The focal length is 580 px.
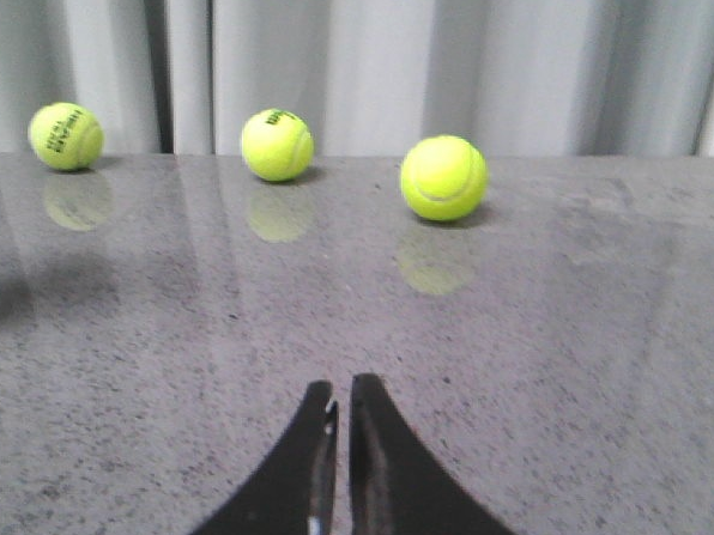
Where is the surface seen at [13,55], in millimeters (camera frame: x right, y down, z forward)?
(-378, -234, 646)

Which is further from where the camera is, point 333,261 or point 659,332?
point 333,261

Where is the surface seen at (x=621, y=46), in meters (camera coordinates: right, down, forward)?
(0.284, -0.238, 0.636)

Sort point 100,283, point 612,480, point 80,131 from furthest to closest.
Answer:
point 80,131 > point 100,283 > point 612,480

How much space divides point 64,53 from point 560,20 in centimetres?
53.5

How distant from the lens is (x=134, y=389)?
0.272 m

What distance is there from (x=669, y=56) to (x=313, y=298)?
1.663 ft

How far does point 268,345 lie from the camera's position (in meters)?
0.304

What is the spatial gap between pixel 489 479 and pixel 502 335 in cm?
10.4

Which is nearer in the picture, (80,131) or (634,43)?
(80,131)

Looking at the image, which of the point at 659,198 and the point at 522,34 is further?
the point at 522,34

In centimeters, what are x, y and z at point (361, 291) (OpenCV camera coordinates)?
(0.3, 1.5, 35.9)

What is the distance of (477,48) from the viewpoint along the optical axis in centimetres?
63.5

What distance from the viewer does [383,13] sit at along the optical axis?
0.601 meters

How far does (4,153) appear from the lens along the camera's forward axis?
0.690 meters

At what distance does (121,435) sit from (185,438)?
2.7 cm

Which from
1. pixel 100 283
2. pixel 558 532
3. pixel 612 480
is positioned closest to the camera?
pixel 558 532

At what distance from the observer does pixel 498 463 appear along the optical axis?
227mm

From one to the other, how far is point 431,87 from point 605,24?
185 millimetres

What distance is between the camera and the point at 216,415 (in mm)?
254

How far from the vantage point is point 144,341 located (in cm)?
30.9

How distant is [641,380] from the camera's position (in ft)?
0.901

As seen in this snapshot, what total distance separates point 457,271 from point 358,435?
29.9 centimetres
